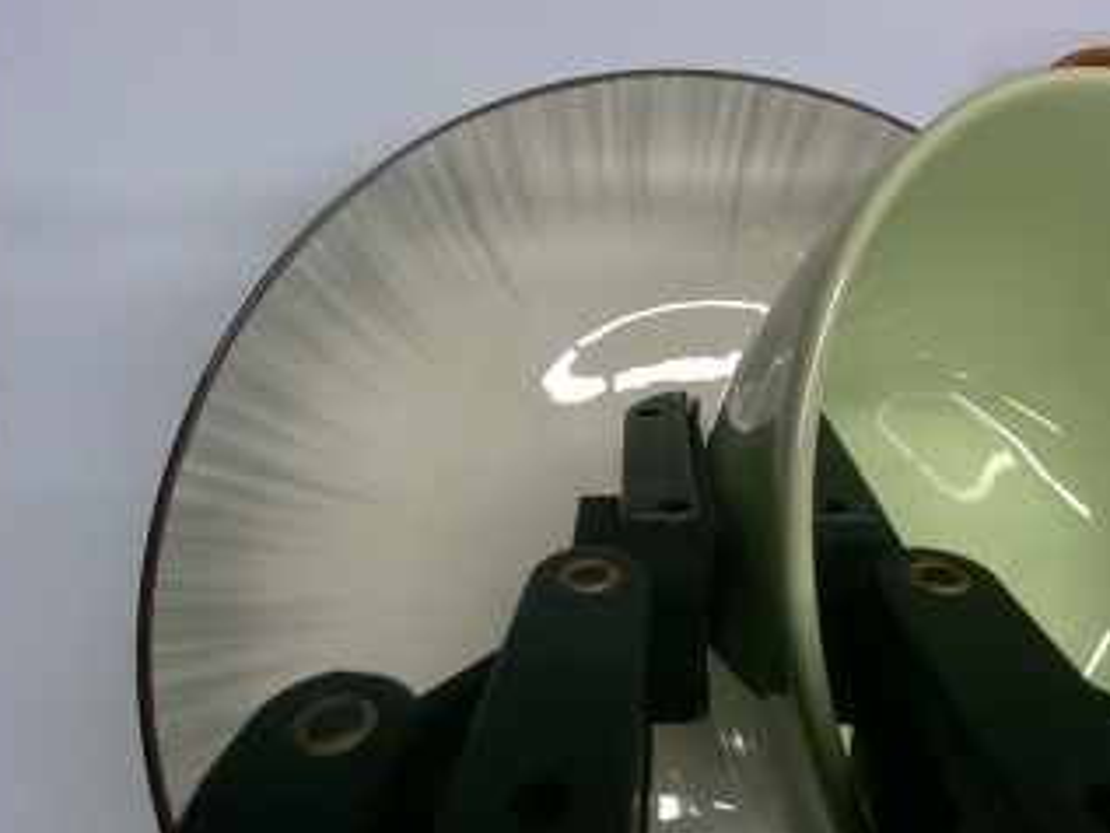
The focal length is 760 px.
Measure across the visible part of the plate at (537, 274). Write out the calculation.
Real size: about 13.8 cm
Edges: (144, 711), (738, 78)
Size in pixels = sqrt((738 - 144)^2 + (711 - 78)^2) = 868 px
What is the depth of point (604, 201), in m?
0.15
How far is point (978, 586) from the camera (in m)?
0.07
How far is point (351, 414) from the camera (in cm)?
12.6
